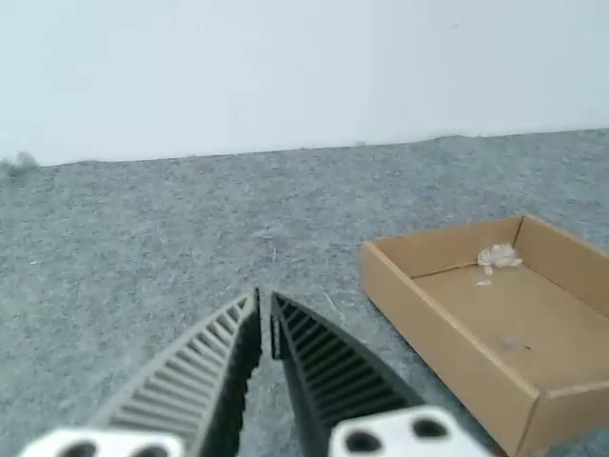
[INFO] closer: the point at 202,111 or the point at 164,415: the point at 164,415
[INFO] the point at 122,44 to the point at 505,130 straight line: 20 inches
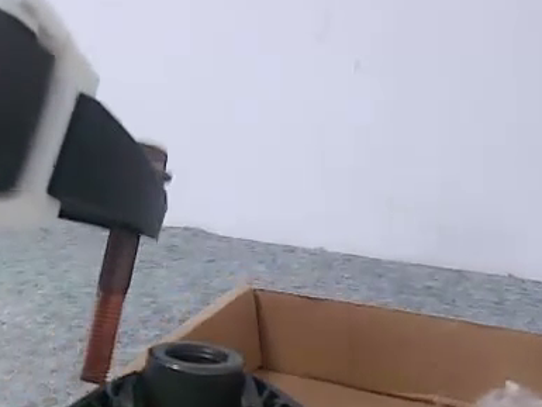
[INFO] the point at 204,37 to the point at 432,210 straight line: 7 inches
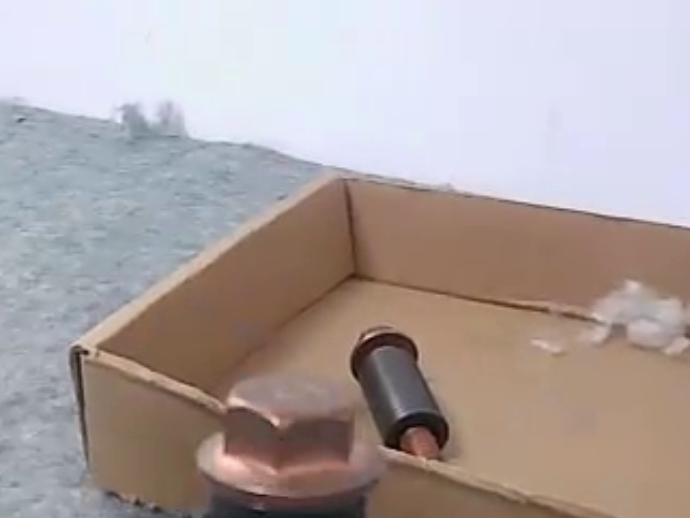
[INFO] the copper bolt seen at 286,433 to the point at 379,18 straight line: 14 inches
